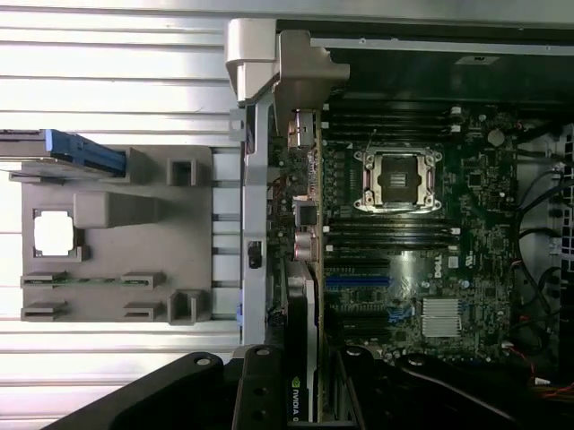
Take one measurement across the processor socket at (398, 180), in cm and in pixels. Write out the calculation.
Real size ≈ 8.3 cm
Edge pixels: (362, 180), (434, 180)
Size in the image = 434 − 362 = 72 px
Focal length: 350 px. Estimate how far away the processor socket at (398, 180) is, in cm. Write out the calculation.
Depth = focal length × real size / size in the image = 350 × 8.3 / 72 = 40.3 cm
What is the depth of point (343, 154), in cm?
39.9
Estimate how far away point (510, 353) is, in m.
0.41
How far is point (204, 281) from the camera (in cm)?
41.5
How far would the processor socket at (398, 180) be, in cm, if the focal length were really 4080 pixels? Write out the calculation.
Depth = focal length × real size / size in the image = 4080 × 8.3 / 72 = 470.3 cm
